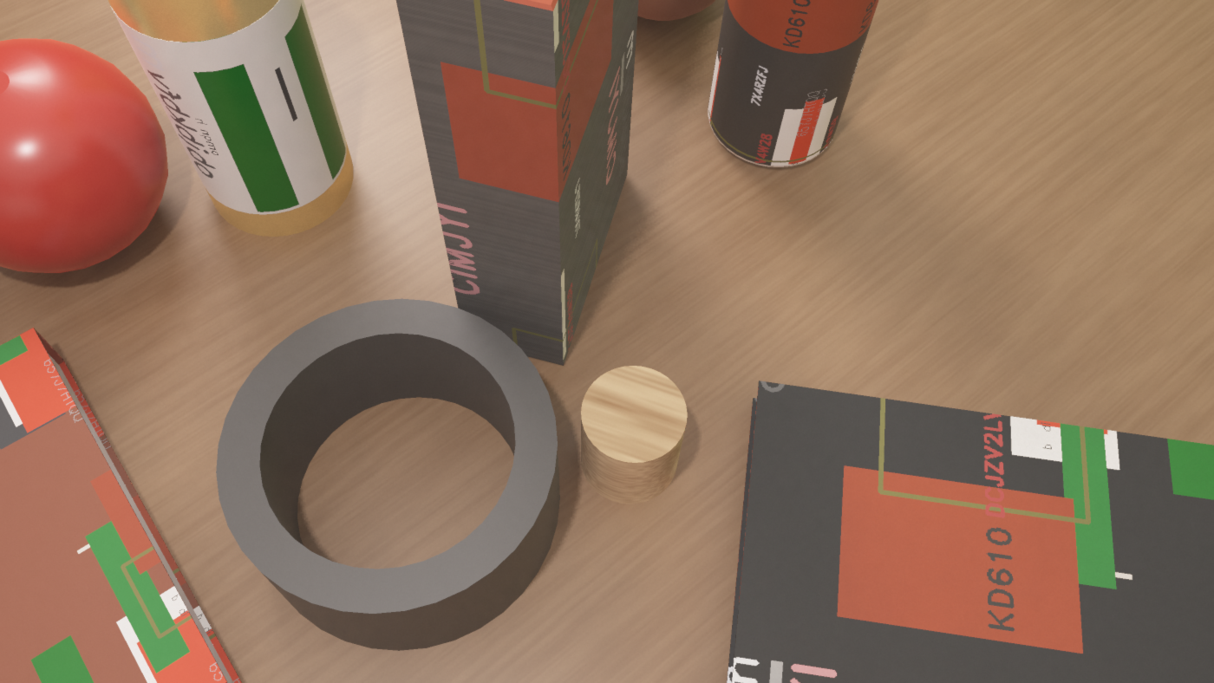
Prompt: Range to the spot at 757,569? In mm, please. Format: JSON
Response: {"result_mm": 338}

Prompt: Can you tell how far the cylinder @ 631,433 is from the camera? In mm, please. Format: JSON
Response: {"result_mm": 334}

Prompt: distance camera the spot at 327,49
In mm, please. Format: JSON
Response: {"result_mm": 456}

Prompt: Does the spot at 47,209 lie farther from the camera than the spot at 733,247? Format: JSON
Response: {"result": false}

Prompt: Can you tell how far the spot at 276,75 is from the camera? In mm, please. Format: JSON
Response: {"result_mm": 344}

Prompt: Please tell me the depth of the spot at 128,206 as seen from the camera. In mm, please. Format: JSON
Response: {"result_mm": 369}

